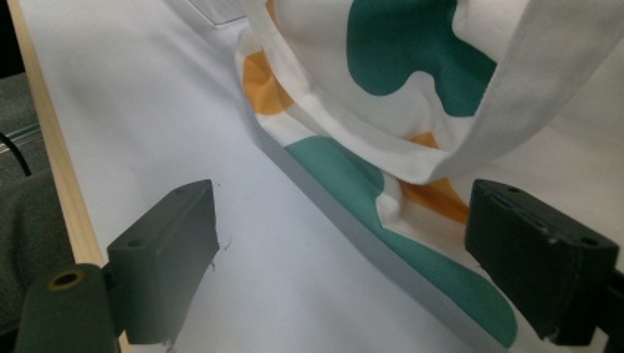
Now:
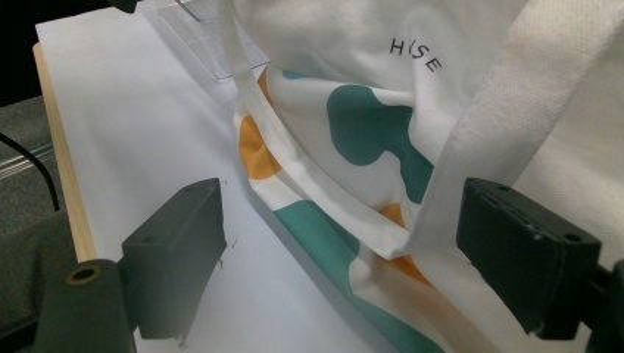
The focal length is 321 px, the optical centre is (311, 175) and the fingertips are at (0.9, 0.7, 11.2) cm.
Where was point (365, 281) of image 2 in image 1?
[394, 216]
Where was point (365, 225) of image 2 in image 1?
[392, 155]
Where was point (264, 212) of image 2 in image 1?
[273, 149]
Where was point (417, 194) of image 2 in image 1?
[463, 108]
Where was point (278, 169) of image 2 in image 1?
[289, 105]
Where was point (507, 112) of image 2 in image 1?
out of view
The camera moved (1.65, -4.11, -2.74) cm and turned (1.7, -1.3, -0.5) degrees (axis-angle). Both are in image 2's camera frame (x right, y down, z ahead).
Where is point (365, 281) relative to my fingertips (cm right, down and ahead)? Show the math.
In image 1: (394, 216)
Lens distortion: small
Without the rotation = (394, 216) rotated by (-1.7, 1.3, 0.5) degrees = (402, 227)
Parallax in y = 227 - 281 = -54 px
Pixels from centre = 227 - 175 = 52 px
Depth = (focal length * move down - pixels from centre * move ahead) / parallax = (321 * (-4.11) - 52 * (-2.74)) / (-54) = (-1319.31 - (-142.48)) / (-54) = -1176.83 / (-54) = 21.8 cm
Right of the camera = (x - centre x) * depth / focal length = (365 - 311) * 21.8 / 321 = 3.7 cm
Down from the camera = (y - centre y) * depth / focal length = (281 - 175) * 21.8 / 321 = 7.2 cm
Offset = (right, down, depth) - fingertips = (3.7, 7.2, 21.8) - (0.9, 0.7, 11.2) = (2.8, 6.5, 10.6) cm
Is that point where the fingertips would close? no
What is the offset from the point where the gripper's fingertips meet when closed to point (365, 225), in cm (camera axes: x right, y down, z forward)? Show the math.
In image 1: (392, 155)
Lens distortion: small
Without the rotation = (392, 155) rotated by (-1.7, 1.3, 0.5) degrees = (400, 165)
Parallax in y = 165 - 225 = -60 px
Pixels from centre = 165 - 175 = -10 px
Depth = (focal length * move down - pixels from centre * move ahead) / parallax = (321 * (-4.11) - (-10) * (-2.74)) / (-60) = (-1319.31 - 27.4) / (-60) = -1346.71 / (-60) = 22.4 cm
Right of the camera = (x - centre x) * depth / focal length = (365 - 311) * 22.4 / 321 = 3.8 cm
Down from the camera = (y - centre y) * depth / focal length = (225 - 175) * 22.4 / 321 = 3.5 cm
Offset = (right, down, depth) - fingertips = (3.8, 3.5, 22.4) - (0.9, 0.7, 11.2) = (2.9, 2.8, 11.2) cm
Is that point where the fingertips would close? no
